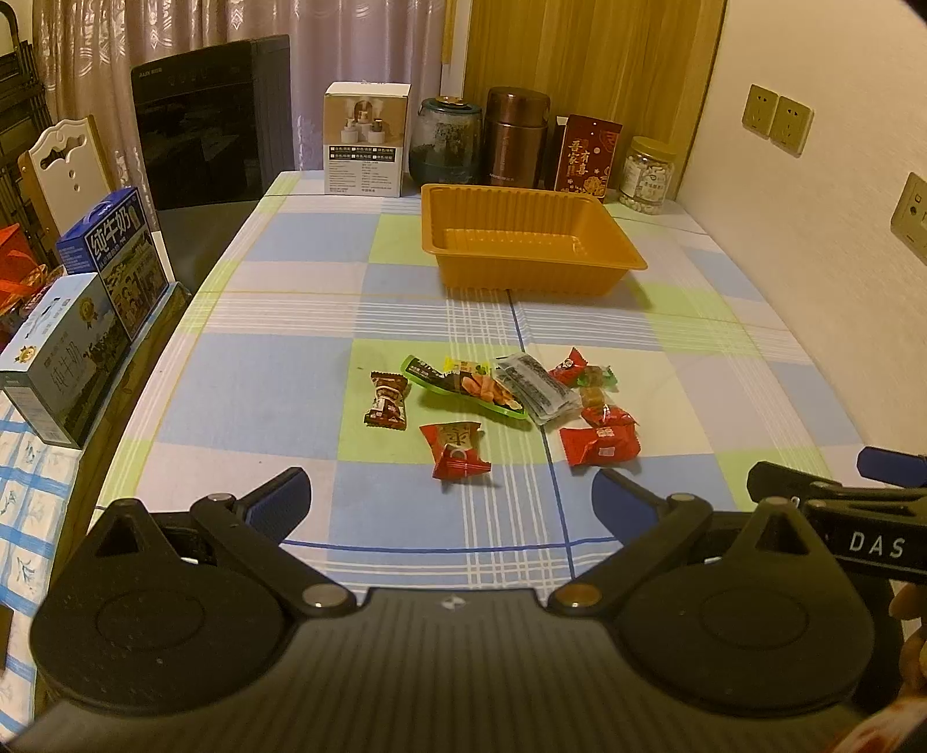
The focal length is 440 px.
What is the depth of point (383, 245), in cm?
57.2
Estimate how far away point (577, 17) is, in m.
0.567
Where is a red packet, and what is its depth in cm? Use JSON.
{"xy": [452, 443], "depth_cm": 31.6}
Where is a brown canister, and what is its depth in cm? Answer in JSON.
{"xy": [516, 113], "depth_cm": 62.7}
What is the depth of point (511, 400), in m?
0.370
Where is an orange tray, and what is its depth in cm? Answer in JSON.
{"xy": [516, 239], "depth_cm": 61.7}
